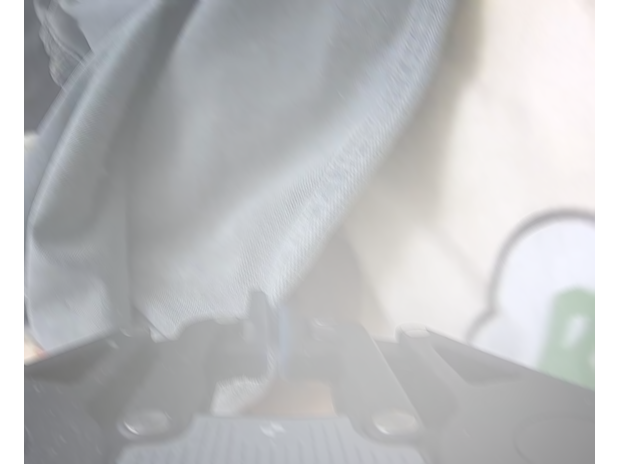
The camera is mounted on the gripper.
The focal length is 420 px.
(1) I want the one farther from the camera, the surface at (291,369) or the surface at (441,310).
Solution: the surface at (441,310)
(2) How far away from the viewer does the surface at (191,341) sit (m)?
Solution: 0.087 metres
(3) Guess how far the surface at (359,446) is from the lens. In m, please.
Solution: 0.056 metres
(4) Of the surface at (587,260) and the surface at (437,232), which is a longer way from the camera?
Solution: the surface at (437,232)
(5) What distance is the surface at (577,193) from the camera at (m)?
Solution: 0.134 metres
